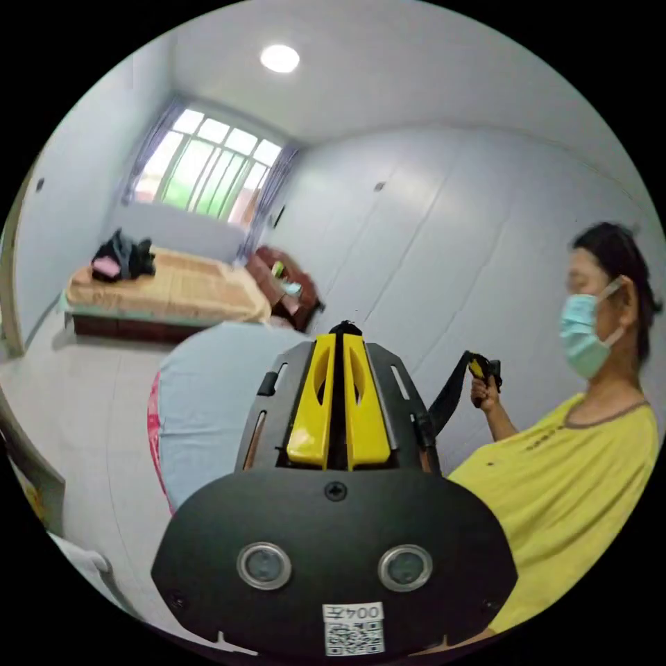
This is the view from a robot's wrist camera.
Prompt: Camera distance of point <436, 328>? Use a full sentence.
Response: The distance between the lens and point <436, 328> is 135.6 centimetres.

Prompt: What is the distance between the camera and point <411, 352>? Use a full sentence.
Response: Relative to the camera, point <411, 352> sits at a depth of 147.1 centimetres.

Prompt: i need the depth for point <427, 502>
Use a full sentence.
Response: The depth of point <427, 502> is 4.2 centimetres.

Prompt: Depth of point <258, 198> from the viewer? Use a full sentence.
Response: The camera sees point <258, 198> at a depth of 342.9 centimetres.

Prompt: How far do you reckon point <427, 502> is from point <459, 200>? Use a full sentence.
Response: A straight line from point <427, 502> to point <459, 200> would be 197.1 centimetres long.

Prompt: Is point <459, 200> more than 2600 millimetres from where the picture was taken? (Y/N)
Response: N.

